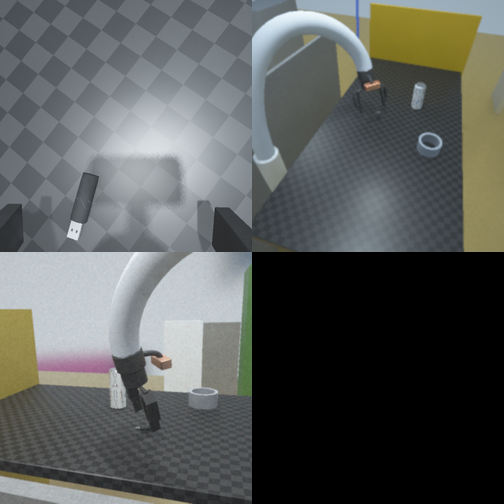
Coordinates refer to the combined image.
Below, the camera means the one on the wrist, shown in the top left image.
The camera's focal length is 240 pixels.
* **the plug at column 82, row 204 left/right from fingers (cm):** left by 2.5
* **the plug at column 82, row 204 ahead of fingertips along the gripper's axis (cm):** 3.5
